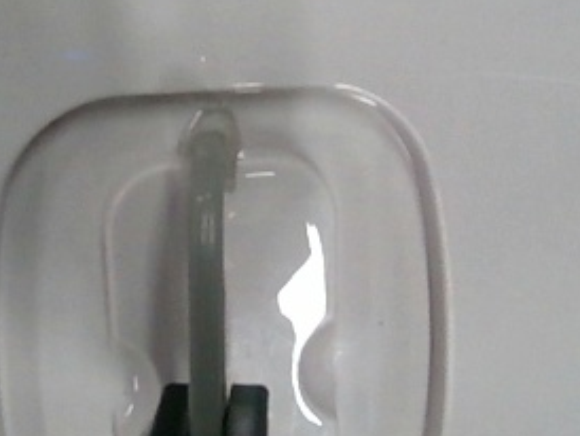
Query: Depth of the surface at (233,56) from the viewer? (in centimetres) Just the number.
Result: 16
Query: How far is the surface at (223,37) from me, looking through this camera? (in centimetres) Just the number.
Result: 16
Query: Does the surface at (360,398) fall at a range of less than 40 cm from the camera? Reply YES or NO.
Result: YES
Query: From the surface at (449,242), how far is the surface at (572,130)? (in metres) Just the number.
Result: 0.04
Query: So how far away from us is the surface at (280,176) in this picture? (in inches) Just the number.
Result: 7
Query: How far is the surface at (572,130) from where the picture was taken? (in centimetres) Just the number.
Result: 18
